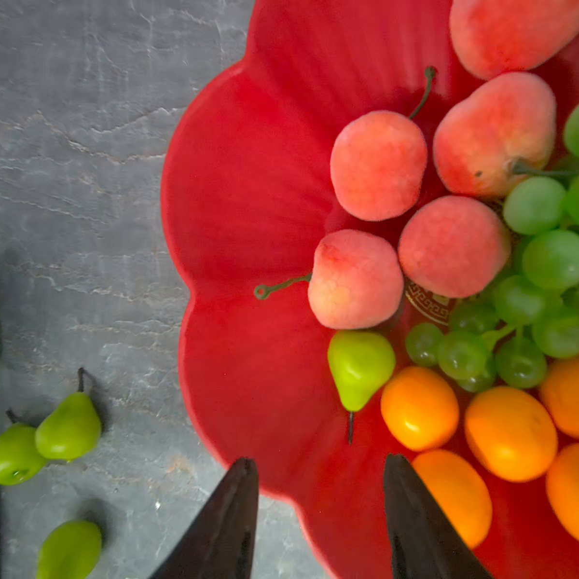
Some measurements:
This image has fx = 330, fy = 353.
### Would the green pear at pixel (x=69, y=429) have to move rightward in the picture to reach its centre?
Yes

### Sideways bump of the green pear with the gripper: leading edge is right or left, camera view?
Left

